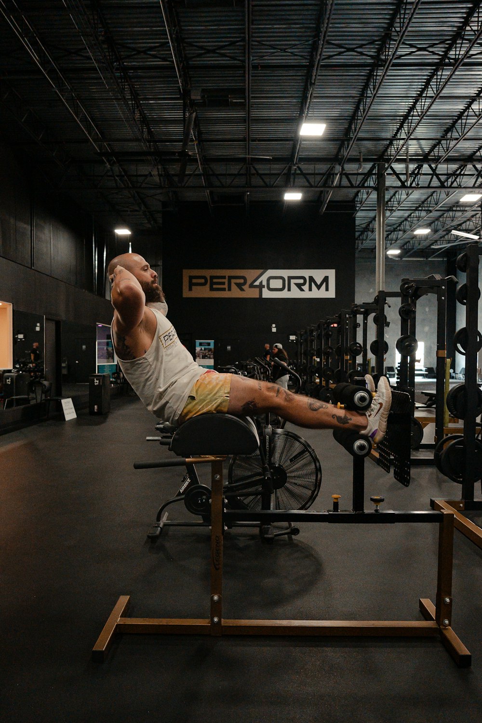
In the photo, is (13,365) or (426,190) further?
(426,190)

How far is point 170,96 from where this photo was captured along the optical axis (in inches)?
332

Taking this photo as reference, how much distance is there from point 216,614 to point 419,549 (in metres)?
1.49

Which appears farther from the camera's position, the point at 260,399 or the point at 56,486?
the point at 56,486

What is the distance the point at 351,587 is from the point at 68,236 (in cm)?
1175

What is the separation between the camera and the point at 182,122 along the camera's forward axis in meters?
9.59

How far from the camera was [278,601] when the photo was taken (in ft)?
7.06

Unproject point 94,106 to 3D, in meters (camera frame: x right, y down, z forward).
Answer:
(-2.77, -4.82, 8.78)

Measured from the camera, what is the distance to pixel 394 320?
20.3 m

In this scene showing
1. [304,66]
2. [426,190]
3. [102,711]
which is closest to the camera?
[102,711]

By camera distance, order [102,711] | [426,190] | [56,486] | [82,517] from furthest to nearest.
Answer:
[426,190], [56,486], [82,517], [102,711]

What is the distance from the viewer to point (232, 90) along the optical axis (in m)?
7.87

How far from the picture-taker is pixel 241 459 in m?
3.02

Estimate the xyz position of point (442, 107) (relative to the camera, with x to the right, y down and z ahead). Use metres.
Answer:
(3.90, -4.92, 8.97)

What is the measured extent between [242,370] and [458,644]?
4.02 metres

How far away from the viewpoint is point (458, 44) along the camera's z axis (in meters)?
7.04

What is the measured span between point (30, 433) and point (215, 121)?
694cm

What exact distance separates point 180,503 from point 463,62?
7.90 metres

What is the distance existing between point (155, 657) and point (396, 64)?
28.1ft

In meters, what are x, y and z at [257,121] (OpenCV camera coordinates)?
(0.34, -4.86, 9.38)

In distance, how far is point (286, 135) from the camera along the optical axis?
395 inches

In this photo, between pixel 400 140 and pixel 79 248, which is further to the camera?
pixel 79 248

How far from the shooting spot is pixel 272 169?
39.5ft
